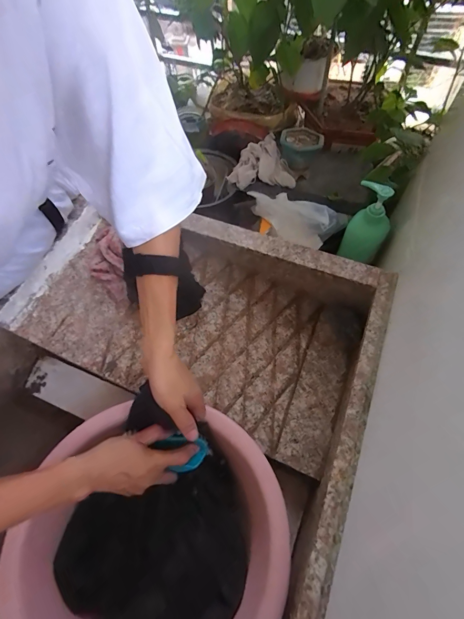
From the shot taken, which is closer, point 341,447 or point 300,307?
point 341,447

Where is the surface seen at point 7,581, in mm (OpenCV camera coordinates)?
(-268, 324, 380)

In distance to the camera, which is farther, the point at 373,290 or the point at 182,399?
the point at 373,290

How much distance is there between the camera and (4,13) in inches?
6.95

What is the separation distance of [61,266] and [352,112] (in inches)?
30.75

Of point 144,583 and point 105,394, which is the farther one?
point 105,394

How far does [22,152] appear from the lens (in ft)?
0.765

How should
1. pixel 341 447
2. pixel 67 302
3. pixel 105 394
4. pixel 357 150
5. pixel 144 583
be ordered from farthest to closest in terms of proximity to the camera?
1. pixel 357 150
2. pixel 105 394
3. pixel 67 302
4. pixel 144 583
5. pixel 341 447

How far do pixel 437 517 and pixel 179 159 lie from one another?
555 mm

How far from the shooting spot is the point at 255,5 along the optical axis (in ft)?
1.987

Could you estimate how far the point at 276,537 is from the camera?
16.04 inches

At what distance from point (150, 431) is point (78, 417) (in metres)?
0.218

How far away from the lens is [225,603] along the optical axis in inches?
16.30

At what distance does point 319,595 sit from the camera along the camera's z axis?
1.027ft

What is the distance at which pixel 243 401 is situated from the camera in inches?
20.03

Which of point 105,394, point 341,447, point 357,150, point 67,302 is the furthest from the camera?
point 357,150

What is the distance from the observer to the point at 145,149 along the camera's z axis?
305 mm

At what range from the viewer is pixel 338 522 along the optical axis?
34.1cm

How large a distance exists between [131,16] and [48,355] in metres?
0.564

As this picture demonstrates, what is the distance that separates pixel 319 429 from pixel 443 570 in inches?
8.77

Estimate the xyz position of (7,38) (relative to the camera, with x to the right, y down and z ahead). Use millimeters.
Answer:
(-129, -155, 183)

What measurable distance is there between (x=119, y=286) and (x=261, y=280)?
25.7 cm

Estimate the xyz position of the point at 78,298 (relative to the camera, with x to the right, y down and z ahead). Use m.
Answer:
(-0.260, -0.019, 0.541)
